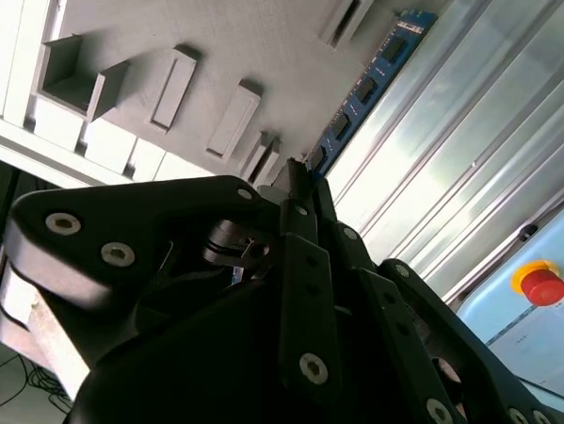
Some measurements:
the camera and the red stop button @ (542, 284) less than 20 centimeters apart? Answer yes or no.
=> no
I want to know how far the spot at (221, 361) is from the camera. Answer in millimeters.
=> 67 millimeters.
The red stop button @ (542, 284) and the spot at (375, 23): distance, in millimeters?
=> That's roughly 235 millimeters.
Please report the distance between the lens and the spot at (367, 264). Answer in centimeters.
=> About 12.0 centimeters.
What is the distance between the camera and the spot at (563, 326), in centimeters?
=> I'd estimate 34.6 centimeters.
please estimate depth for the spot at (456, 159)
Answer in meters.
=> Maybe 0.292 meters.
